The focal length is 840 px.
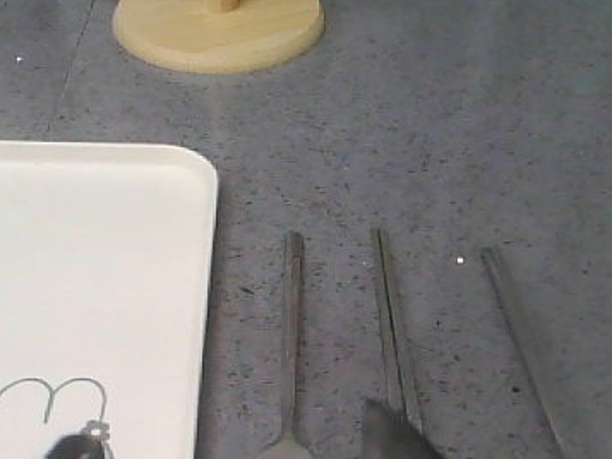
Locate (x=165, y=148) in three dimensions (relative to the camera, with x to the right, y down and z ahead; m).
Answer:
(-0.077, -0.045, 0.461)

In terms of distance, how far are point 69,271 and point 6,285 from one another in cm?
3.0

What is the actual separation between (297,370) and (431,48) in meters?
0.303

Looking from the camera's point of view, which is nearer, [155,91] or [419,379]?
[419,379]

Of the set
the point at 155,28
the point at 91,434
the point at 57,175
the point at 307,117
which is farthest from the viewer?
the point at 155,28

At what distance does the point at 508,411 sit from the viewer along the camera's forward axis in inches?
13.80

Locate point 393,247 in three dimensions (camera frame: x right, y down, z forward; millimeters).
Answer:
(43, 9, 426)

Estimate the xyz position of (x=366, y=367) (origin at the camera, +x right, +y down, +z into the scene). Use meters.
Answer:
(0.026, 0.059, 0.364)

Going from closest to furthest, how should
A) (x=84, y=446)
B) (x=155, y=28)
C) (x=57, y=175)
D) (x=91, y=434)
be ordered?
(x=84, y=446) → (x=91, y=434) → (x=57, y=175) → (x=155, y=28)

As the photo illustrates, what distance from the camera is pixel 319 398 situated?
1.146 ft

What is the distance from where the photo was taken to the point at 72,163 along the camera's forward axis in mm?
461

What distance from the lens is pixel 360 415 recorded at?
0.344 meters

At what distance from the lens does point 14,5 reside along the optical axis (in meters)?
0.616

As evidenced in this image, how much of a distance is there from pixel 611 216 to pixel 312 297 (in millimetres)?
166

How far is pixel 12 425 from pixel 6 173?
6.86 inches

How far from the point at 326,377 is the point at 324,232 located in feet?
0.313

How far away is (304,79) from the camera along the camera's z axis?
1.800 ft

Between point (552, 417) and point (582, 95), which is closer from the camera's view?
point (552, 417)

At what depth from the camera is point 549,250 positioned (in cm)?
42.9

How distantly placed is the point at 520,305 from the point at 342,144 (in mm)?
149

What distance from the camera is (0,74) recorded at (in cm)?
54.2

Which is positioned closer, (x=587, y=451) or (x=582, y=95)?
(x=587, y=451)

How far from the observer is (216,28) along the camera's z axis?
575 mm
